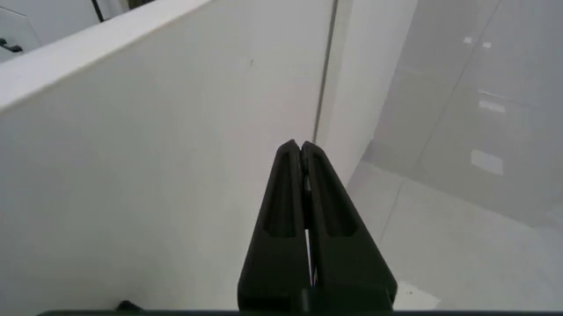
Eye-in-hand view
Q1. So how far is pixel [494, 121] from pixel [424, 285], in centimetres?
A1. about 52.2cm

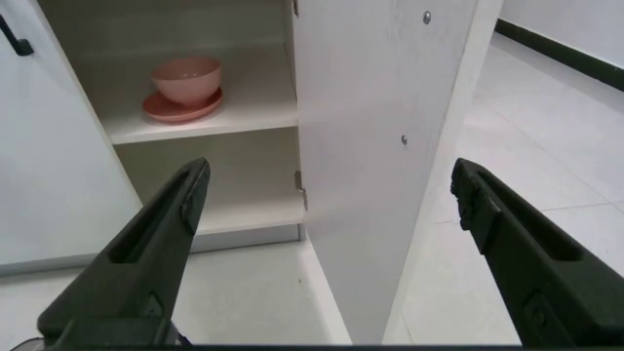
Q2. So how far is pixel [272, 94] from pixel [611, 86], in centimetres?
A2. about 179.6cm

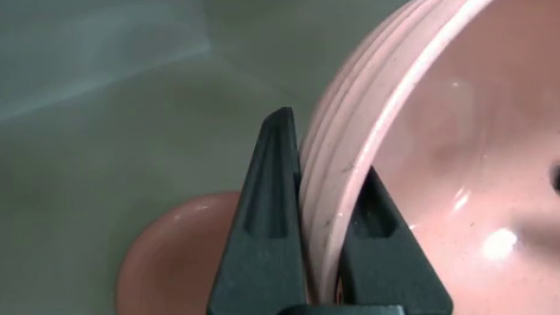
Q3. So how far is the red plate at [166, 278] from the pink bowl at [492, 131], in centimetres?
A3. about 26.2cm

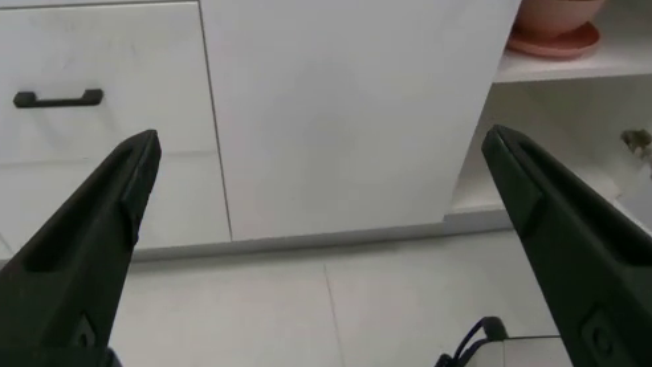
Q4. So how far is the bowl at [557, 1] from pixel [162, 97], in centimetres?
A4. about 58.4cm

